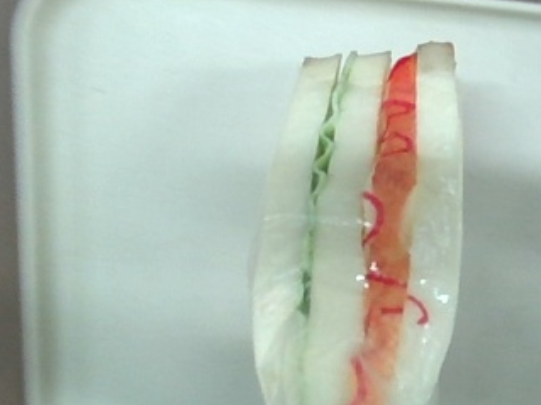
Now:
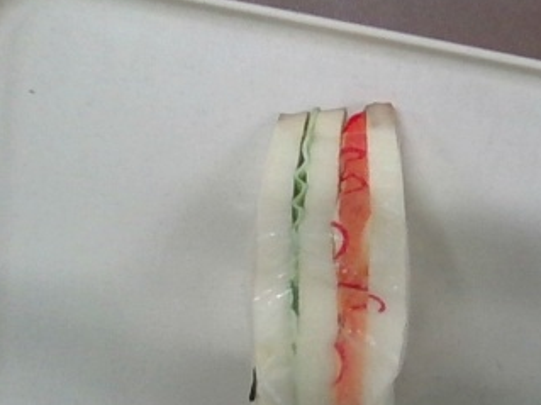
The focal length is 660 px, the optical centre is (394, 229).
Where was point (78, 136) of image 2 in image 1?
[149, 131]
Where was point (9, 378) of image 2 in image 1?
[99, 380]
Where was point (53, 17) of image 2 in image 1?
[113, 11]
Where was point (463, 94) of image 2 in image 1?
[540, 55]
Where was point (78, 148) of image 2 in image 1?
[150, 143]
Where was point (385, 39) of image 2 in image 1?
[457, 5]
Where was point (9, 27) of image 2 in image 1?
[70, 26]
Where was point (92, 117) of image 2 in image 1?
[161, 111]
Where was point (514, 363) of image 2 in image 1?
out of view
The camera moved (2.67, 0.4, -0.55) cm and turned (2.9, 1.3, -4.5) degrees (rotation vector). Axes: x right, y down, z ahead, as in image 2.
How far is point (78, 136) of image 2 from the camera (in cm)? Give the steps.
Same point in image 1: (149, 131)
Lens distortion: small
Without the rotation = (149, 131) rotated by (-2.9, -1.3, 4.5) degrees = (141, 145)
Parallax in x = 141 - 78 = 63 px
Pixels from centre = 141 - 394 = -253 px
Depth = (focal length * move right - pixels from centre * move ahead) / parallax = (660 * 2.67 - (-253) * (-0.55)) / 63 = (1762.2 - 139.15) / 63 = 1623.05 / 63 = 25.8 cm
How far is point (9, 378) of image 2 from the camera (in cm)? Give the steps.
Same point in image 1: (99, 380)
Lens distortion: small
Without the rotation = (99, 380) rotated by (-2.9, -1.3, 4.5) degrees = (65, 392)
Parallax in x = 65 - 9 = 56 px
Pixels from centre = 65 - 394 = -329 px
Depth = (focal length * move right - pixels from centre * move ahead) / parallax = (660 * 2.67 - (-329) * (-0.55)) / 56 = (1762.2 - 180.95) / 56 = 1581.25 / 56 = 28.2 cm
